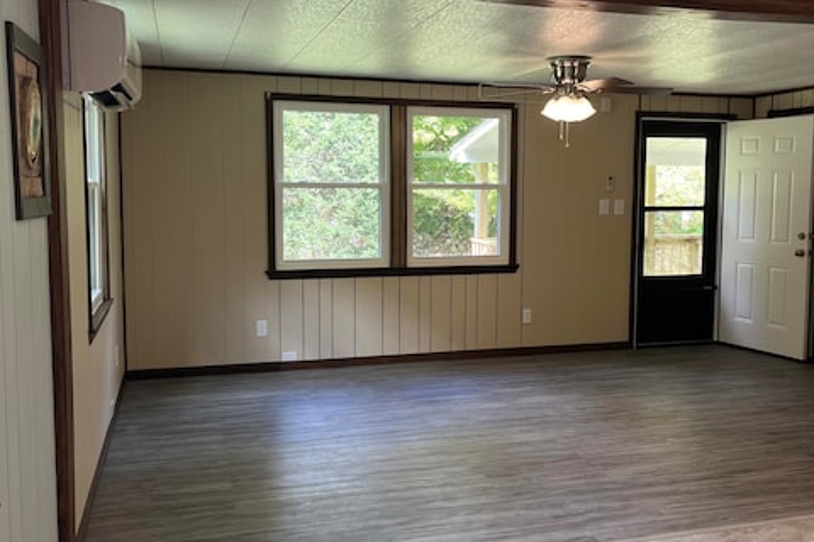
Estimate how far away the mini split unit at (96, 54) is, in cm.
231.8
